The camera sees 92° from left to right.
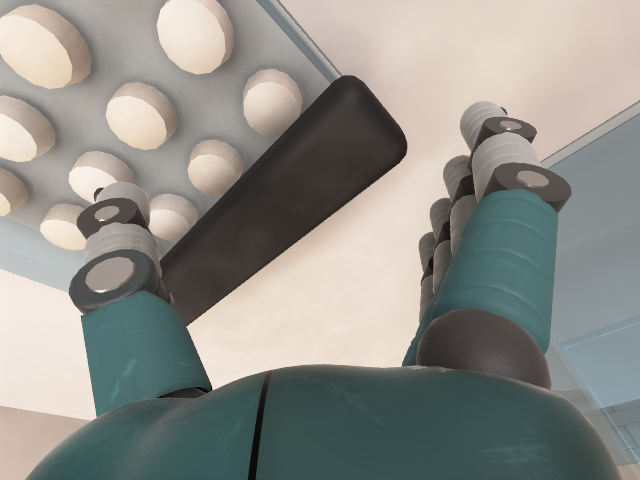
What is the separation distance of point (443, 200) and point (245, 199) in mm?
100

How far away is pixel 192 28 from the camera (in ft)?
0.474

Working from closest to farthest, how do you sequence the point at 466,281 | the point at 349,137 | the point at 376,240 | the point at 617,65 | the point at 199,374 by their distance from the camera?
the point at 466,281 → the point at 199,374 → the point at 349,137 → the point at 617,65 → the point at 376,240

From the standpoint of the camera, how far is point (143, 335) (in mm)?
78

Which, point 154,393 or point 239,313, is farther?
point 239,313

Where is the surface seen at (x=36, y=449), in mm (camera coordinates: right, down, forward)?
(-863, 638, 937)

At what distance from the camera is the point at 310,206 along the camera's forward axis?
16.6 cm

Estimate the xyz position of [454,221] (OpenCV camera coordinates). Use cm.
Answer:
(4.8, -0.7, 11.0)

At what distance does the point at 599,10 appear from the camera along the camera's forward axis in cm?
17.0

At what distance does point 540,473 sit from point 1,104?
0.266 m

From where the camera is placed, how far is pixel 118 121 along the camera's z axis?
0.566 feet

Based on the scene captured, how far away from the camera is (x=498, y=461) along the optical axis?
3.0 centimetres

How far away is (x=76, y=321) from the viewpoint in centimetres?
34.5

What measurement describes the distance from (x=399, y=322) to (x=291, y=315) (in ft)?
0.450

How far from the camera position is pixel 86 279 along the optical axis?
90 mm

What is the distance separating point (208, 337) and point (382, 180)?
292 mm

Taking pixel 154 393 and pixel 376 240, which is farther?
pixel 376 240

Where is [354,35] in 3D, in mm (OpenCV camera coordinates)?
(19, -114, 171)

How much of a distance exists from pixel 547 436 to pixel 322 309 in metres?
0.331

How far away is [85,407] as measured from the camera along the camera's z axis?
0.521 metres

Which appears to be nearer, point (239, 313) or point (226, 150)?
point (226, 150)

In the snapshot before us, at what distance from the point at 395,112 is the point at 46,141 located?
0.220 metres

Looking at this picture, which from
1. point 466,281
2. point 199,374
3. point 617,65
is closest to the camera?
point 466,281
